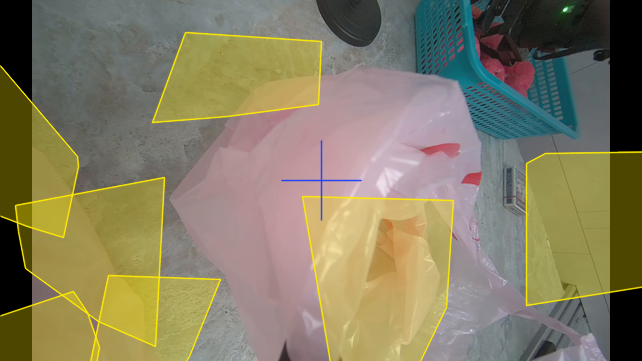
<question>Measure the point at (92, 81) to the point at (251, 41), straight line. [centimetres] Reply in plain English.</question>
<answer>Straight line: 15.3cm.</answer>
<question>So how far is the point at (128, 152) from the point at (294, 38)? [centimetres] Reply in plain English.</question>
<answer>It's about 22.3cm.</answer>
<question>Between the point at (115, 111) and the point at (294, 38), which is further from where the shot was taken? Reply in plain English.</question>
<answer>The farther one is the point at (294, 38).</answer>
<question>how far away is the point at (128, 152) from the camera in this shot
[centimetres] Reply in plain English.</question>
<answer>About 17.5cm from the camera.</answer>
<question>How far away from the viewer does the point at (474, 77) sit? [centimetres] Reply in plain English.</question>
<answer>That's 27.5cm.</answer>
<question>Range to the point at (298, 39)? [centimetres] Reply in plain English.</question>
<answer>The point at (298, 39) sits about 26.7cm away.</answer>
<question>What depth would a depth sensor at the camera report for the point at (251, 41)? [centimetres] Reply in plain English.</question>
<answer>The depth is 23.9cm.</answer>
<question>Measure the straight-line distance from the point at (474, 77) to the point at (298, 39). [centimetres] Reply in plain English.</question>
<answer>It comes to 24.2cm.</answer>
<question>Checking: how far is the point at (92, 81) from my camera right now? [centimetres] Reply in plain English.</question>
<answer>Roughly 17.1cm from the viewpoint.</answer>
